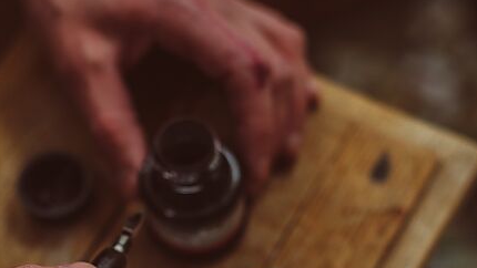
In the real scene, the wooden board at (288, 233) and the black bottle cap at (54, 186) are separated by 4.4 in, point to point.
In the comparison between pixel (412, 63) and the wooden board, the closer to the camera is the wooden board.
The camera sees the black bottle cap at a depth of 26.1 in.
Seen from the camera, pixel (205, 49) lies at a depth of 25.3 in.
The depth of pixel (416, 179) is 25.6 in.
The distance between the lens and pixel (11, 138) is 26.8 in.
